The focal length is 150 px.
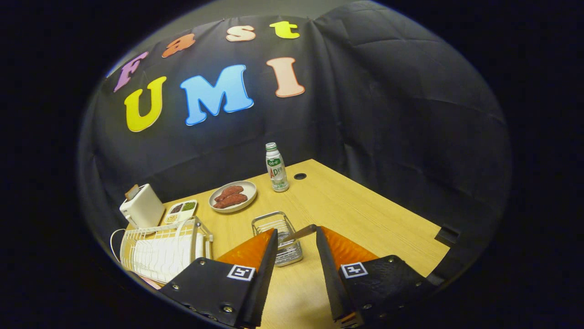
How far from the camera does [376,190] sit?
2.683 feet

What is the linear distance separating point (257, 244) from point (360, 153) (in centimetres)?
86.1

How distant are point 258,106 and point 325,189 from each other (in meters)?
0.558

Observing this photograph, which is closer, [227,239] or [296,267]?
[296,267]

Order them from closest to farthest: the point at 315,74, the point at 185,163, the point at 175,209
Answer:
1. the point at 175,209
2. the point at 185,163
3. the point at 315,74

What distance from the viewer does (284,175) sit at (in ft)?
1.774

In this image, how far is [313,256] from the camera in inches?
10.06

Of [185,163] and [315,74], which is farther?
[315,74]

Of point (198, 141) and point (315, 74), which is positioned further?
point (315, 74)

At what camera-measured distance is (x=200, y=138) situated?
24.10 inches

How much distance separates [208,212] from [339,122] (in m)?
0.895

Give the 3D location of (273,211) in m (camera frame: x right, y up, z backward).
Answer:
(-0.072, -0.144, -0.443)

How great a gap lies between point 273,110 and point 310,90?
10.52 inches

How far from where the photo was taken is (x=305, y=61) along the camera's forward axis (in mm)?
658

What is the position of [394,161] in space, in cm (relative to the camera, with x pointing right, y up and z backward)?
(50.4, 5.1, -64.7)

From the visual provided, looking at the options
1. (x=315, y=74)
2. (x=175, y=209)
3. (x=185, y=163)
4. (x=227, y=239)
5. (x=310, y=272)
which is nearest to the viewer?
(x=310, y=272)

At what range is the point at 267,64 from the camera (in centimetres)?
59.8

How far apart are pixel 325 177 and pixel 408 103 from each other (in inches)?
21.66

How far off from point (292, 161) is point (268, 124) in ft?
0.905

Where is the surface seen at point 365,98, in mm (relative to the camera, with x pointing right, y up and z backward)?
(363, 437, -644)

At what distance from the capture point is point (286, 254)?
243 millimetres

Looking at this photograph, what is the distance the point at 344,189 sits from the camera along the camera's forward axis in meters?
0.489

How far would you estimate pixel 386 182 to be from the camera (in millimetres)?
736
